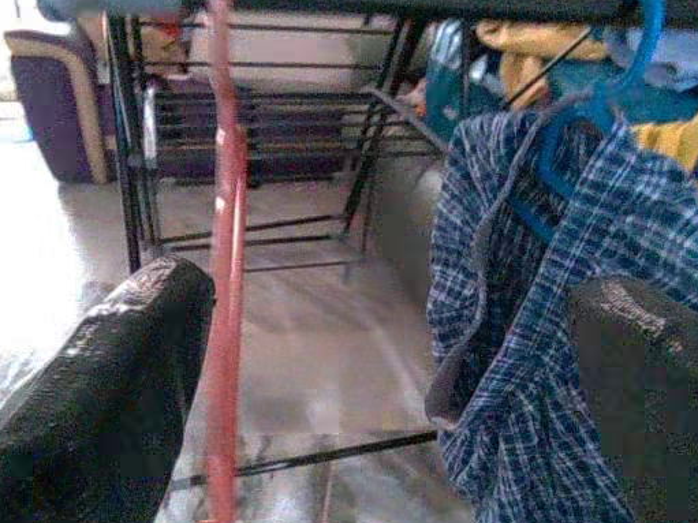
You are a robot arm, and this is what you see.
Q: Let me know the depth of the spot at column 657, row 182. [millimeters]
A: I'd say 309 mm.
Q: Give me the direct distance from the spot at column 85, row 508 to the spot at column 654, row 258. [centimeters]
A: Somewhere around 32.1 cm.
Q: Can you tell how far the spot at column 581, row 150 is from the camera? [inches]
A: I'd say 14.2 in.
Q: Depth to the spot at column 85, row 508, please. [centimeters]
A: Roughly 6.0 cm.
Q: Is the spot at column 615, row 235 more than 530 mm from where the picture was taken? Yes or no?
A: no
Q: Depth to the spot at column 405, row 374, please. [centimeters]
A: About 115.9 cm from the camera.
